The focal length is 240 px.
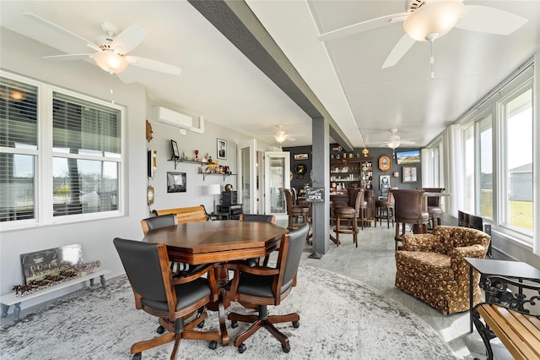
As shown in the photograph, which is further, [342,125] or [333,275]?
[342,125]

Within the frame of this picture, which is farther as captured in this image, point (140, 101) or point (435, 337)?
point (140, 101)

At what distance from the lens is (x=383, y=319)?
218 centimetres

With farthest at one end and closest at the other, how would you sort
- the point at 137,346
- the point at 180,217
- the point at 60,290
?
1. the point at 180,217
2. the point at 60,290
3. the point at 137,346

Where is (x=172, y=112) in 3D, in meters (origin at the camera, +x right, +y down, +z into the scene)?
(-1.73, -1.19, 4.23)

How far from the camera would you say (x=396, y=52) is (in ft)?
6.33

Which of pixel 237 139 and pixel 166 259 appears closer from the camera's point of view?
pixel 166 259

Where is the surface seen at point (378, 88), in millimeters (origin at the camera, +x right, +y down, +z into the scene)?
(1575, -1330, 3463)

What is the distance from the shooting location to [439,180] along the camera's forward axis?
746 centimetres

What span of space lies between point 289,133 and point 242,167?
1726 millimetres

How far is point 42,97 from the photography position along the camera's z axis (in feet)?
8.61

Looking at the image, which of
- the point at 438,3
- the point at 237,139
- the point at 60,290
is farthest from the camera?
the point at 237,139

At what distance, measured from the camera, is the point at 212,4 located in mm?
1599

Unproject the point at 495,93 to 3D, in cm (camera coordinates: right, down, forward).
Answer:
(332, -127, 350)

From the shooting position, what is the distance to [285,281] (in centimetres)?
178

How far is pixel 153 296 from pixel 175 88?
10.1 feet

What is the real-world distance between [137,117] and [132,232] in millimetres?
1677

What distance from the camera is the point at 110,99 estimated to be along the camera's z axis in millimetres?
3176

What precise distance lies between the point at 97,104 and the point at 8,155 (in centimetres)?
113

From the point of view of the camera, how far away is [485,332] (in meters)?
1.57

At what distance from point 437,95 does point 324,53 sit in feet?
7.99

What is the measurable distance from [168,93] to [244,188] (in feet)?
10.7

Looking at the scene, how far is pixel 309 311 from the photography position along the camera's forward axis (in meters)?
2.32
